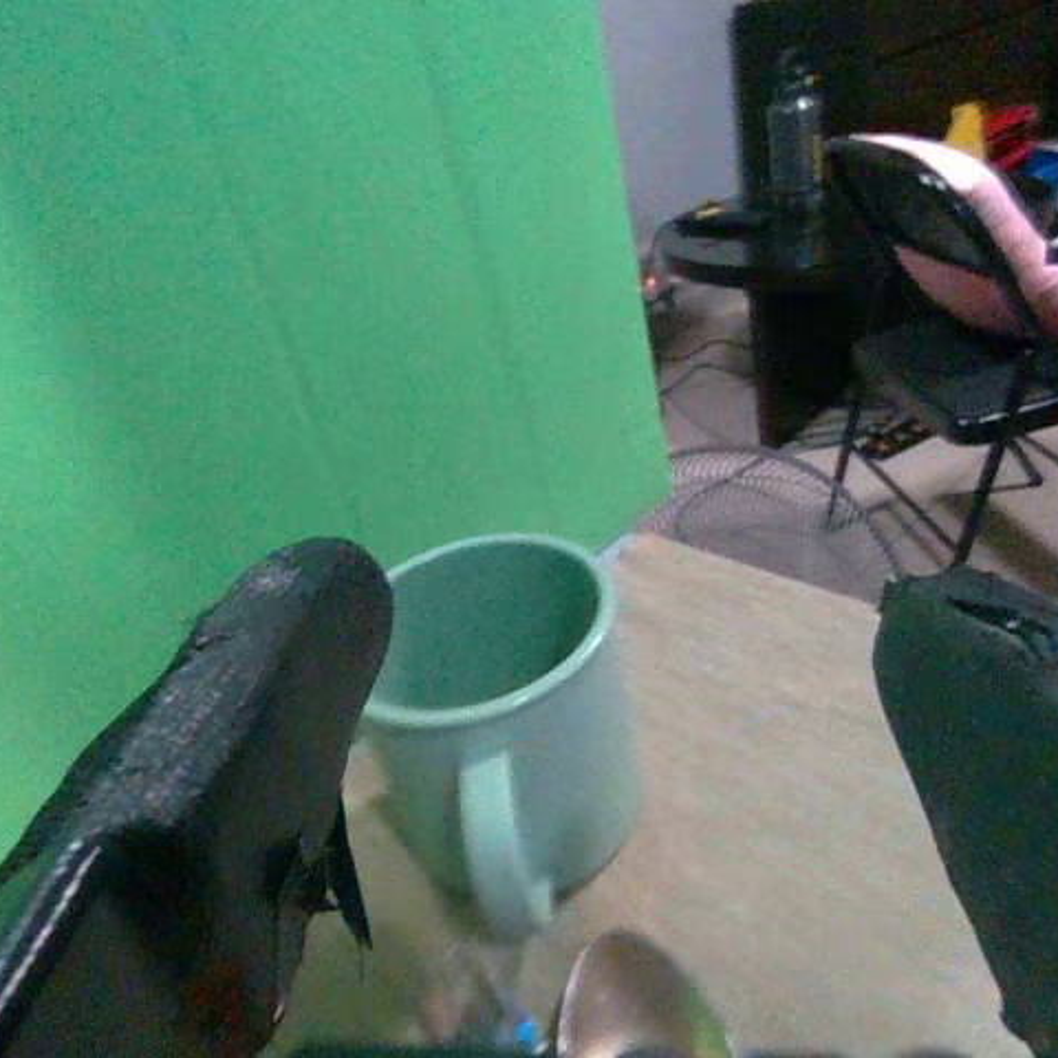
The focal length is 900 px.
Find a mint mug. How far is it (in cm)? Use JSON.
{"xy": [497, 726], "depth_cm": 22.6}
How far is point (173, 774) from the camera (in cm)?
6.0
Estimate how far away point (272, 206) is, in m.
0.254
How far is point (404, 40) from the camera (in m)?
0.272
